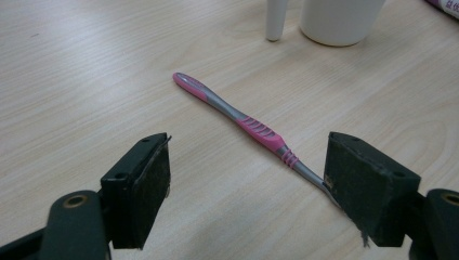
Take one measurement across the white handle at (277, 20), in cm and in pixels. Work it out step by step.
True span ≈ 1.7 cm
Opposite edges: (267, 19), (284, 21)
Span in the image = √((284 - 267)² + (21 - 19)²) = 17 px
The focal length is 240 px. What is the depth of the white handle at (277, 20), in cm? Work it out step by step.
Depth = focal length · true span / span in the image = 240 · 1.7 / 17 = 24.0 cm
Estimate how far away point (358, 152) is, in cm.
8.0
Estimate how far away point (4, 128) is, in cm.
18.2
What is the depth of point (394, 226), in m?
0.069
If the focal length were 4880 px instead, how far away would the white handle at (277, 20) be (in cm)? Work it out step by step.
Depth = focal length · true span / span in the image = 4880 · 1.7 / 17 = 488.0 cm
